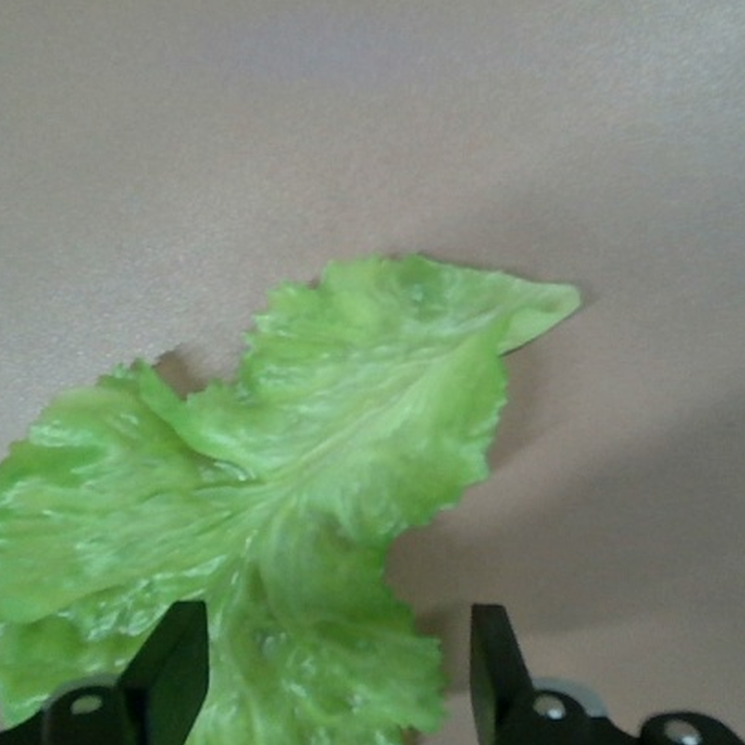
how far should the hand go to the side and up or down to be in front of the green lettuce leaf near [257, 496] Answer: left by 1.9 cm, up by 3.4 cm
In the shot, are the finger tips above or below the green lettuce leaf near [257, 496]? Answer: below
